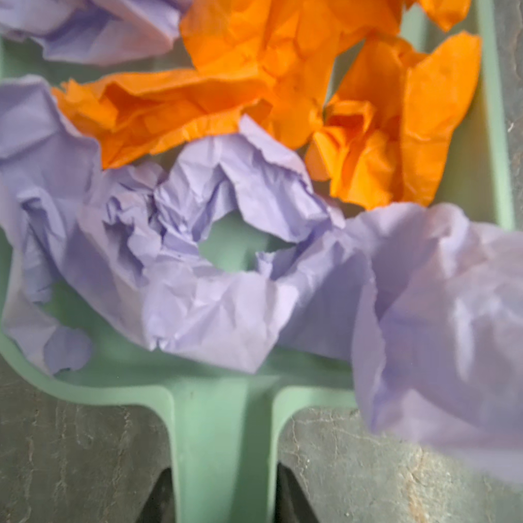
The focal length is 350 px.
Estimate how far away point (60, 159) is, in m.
0.093
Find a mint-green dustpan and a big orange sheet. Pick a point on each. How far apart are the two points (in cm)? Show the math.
Mint-green dustpan: at (222, 411), depth ≈ 8.7 cm
Big orange sheet: at (398, 107), depth ≈ 8.9 cm
Gap across the image ≈ 8.5 cm
Depth gap = 8.9 − 8.7 = 0.2 cm
Straight-line distance = √(gap across the image² + depth gap²) = √(8.5² + 0.2²) = 8.5 cm
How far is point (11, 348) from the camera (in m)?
0.090
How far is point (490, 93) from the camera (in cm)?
8.7
